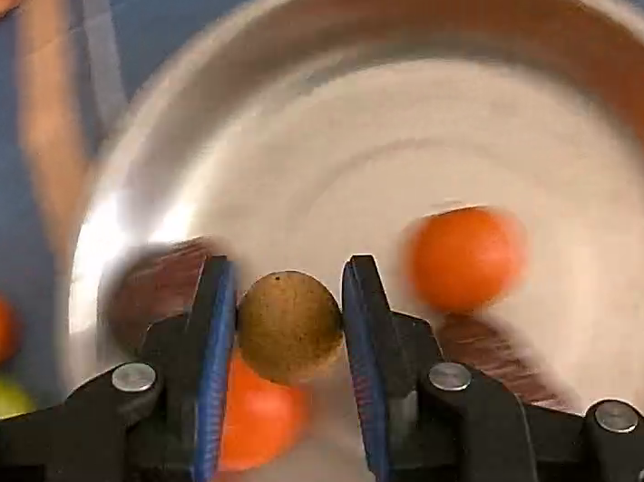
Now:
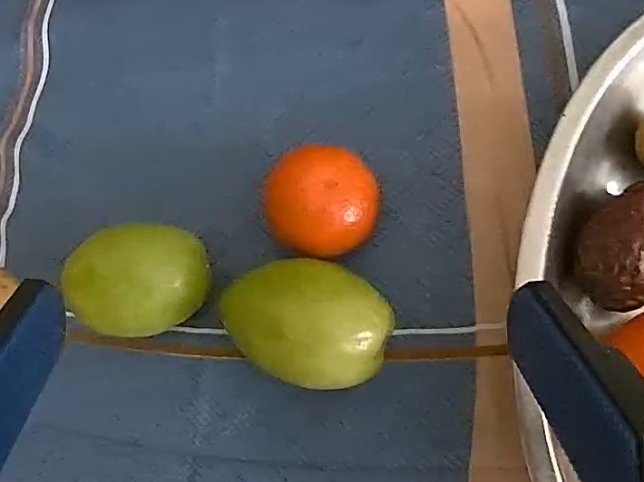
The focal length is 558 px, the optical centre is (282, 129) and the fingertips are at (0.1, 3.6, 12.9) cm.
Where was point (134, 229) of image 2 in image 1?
out of view
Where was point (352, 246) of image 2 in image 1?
[1, 357]
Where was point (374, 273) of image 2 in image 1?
[29, 371]
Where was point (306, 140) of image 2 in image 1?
out of view
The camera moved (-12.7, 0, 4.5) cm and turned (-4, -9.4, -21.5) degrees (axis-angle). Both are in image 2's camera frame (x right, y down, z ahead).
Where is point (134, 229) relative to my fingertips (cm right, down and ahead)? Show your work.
In image 1: out of view, so can't triangulate
Depth ~ 17.4 cm
Right of the camera ~ -4.8 cm
Down from the camera ~ 3.2 cm
From the fingertips = (right, down, depth) - fingertips = (-4.8, 3.2, 17.4) - (0.1, 3.6, 12.9) = (-4.9, -0.4, 4.5) cm
Would the fingertips close on that exact spot? no
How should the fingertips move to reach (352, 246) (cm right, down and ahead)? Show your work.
In image 1: (1, 357)
Lens distortion: too large to triangulate
Depth ~ 16.7 cm
Right of the camera = (x - centre x) * depth / focal length = (352 - 282) * 16.7 / 558 = 2.1 cm
Down from the camera = (y - centre y) * depth / focal length = (246 - 129) * 16.7 / 558 = 3.5 cm
From the fingertips = (right, down, depth) - fingertips = (2.1, 3.5, 16.7) - (0.1, 3.6, 12.9) = (2.0, -0.1, 3.8) cm
Would the fingertips close on that exact spot? no
